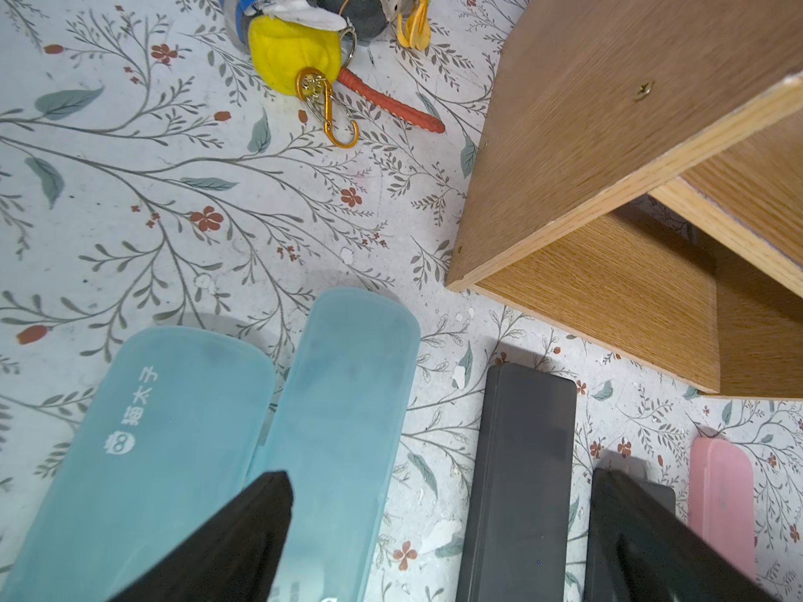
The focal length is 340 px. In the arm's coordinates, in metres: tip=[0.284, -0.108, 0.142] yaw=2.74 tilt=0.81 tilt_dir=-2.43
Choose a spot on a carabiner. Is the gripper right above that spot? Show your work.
Carabiner: pixel (312, 86)
Spot straight below the gripper: (368, 433)
Offset right in the picture ≈ -0.049 m
Offset up in the picture ≈ 0.203 m
Picture right, in the arm's axes = (cos(yaw), sin(yaw)) = (cos(2.74), sin(2.74)) = (-0.920, 0.391)
Picture up, in the arm's axes = (-sin(yaw), cos(yaw)) = (-0.391, -0.920)
Move = offset right * picture right + offset up * picture up = -0.049 * (-0.920, 0.391) + 0.203 * (-0.391, -0.920) = (-0.034, -0.206) m
Goal = tip + move = (0.284, -0.108) + (-0.034, -0.206) = (0.250, -0.314) m
Distance to move = sqrt((-0.034)^2 + (-0.206)^2) = 0.209 m
Lined up (within 0.02 m)? 0.209 >= 0.02, so no
